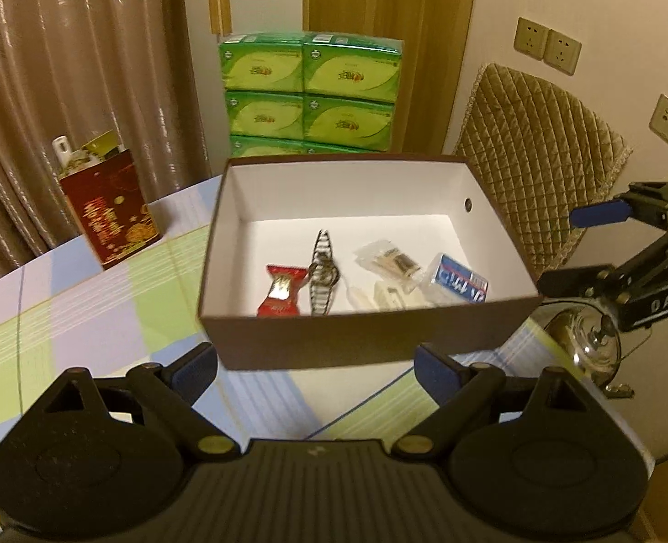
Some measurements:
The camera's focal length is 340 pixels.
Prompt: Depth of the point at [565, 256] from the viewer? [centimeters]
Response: From where the picture was taken, the point at [565, 256] is about 68.2cm away.

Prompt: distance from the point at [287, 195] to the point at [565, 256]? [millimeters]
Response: The point at [565, 256] lies at a distance from the point at [287, 195] of about 661mm.

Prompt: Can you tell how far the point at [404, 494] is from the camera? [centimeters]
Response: From the viewpoint of this photo, the point at [404, 494] is 4.8cm away.

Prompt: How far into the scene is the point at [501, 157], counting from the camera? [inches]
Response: Measured from the camera, the point at [501, 157] is 29.5in away.

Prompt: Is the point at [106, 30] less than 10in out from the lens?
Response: No

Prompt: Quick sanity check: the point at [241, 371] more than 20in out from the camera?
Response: No

